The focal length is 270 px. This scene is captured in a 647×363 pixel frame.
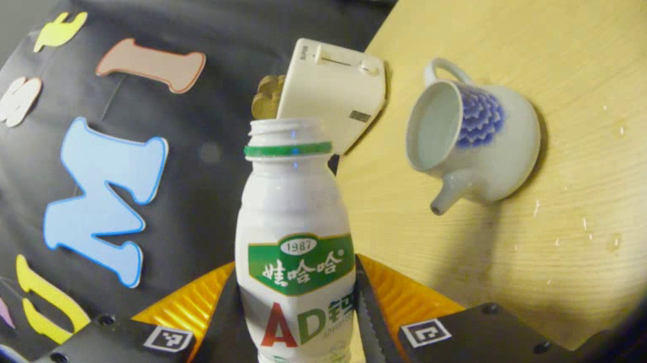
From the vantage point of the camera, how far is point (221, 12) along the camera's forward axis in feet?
1.761

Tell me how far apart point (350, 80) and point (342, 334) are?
1.217ft

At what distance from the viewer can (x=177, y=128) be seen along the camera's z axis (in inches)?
20.46

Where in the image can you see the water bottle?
(298,258)

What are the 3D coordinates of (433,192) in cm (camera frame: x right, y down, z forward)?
(10.7, 1.5, 24.6)

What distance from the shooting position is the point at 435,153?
15.2 centimetres

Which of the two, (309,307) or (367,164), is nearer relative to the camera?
(309,307)

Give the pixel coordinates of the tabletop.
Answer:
(559, 47)

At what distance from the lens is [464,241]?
0.184 m

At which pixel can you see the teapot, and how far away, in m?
(474, 139), 0.120 m

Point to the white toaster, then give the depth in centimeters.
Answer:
[332, 94], 38.3 centimeters

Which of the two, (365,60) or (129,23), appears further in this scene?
(129,23)

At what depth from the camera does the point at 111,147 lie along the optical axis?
0.466 m

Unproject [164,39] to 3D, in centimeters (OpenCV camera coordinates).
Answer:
(-43.6, -43.7, 54.7)

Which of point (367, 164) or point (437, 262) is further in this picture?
point (367, 164)

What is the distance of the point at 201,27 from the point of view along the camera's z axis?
557mm

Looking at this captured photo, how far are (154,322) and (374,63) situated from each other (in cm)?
45.1

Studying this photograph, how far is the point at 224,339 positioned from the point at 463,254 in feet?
0.568

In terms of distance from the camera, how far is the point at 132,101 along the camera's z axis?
49.8 cm

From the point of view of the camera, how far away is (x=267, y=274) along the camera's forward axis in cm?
10.7

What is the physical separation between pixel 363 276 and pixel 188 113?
0.568 metres
